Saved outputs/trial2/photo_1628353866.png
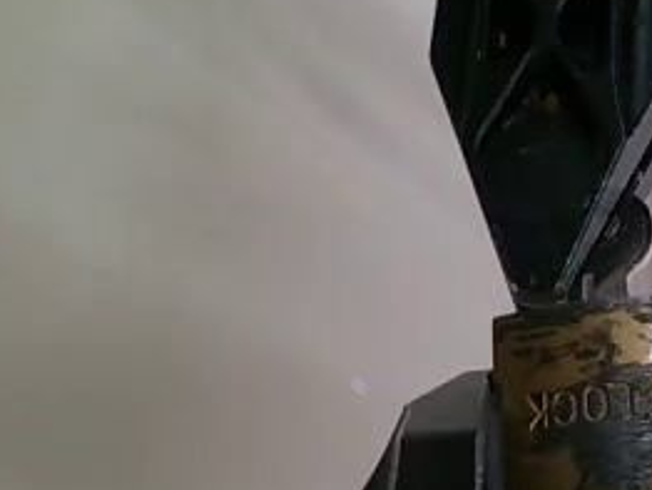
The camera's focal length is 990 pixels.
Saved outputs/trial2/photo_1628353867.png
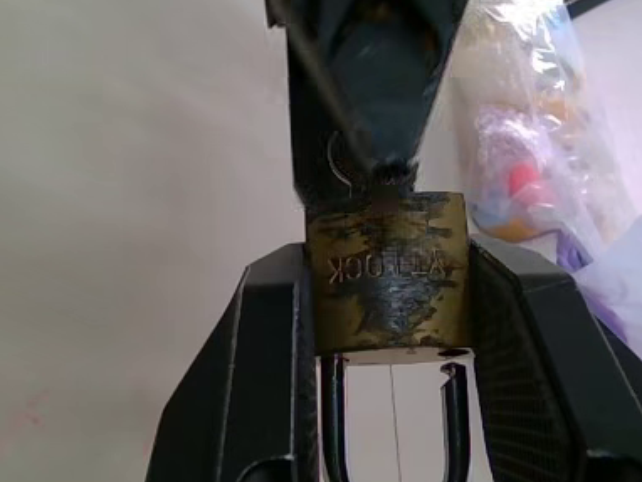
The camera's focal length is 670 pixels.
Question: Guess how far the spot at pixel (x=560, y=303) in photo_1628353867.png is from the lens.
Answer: Maybe 7.3 centimetres.

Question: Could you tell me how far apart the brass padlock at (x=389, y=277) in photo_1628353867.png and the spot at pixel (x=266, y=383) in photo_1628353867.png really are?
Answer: Estimated: 2.8 centimetres.

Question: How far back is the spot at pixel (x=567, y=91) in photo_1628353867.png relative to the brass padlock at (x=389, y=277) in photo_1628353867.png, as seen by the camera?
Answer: 48.1 centimetres behind.

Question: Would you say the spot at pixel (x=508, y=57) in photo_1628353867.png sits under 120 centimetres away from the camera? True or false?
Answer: True.

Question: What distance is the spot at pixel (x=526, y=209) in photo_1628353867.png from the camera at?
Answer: The spot at pixel (x=526, y=209) in photo_1628353867.png sits about 45.0 centimetres away.

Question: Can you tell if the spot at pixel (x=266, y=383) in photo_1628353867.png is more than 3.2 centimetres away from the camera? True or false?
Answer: True.

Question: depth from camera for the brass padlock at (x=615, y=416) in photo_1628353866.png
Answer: I'd estimate 8.6 centimetres.

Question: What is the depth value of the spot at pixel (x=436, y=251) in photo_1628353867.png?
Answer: Depth: 9.0 centimetres.

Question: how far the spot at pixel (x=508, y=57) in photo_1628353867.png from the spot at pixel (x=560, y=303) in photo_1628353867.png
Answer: 47.4 centimetres

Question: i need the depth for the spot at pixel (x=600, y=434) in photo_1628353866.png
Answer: It's roughly 8.6 centimetres from the lens.

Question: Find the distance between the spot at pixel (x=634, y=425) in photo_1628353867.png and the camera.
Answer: Roughly 6.0 centimetres.

